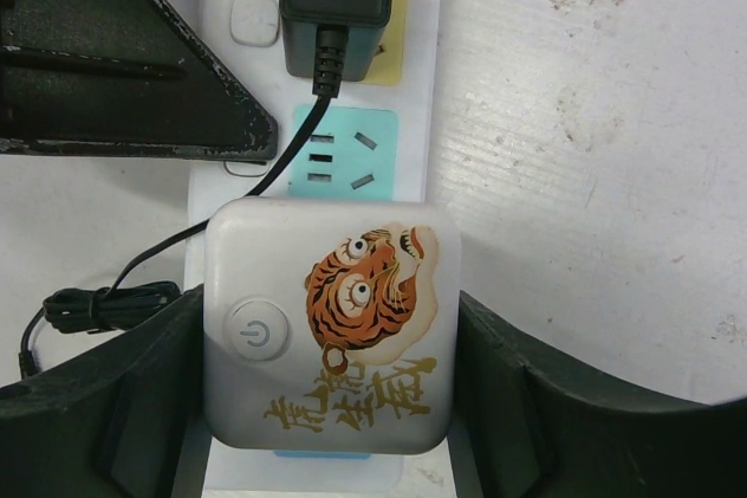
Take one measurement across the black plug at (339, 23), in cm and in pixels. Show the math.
Actual size: about 2.6 cm
Edge pixels: (283, 23), (387, 23)
Size in pixels = 387 - 283 = 104 px
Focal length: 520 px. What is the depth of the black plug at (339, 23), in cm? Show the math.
Distance = focal length * actual size / size in pixels = 520 * 2.6 / 104 = 13.0 cm
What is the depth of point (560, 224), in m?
0.18
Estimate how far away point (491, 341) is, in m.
0.10
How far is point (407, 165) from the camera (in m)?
0.18
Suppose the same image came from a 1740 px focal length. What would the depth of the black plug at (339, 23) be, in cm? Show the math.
Distance = focal length * actual size / size in pixels = 1740 * 2.6 / 104 = 43.5 cm
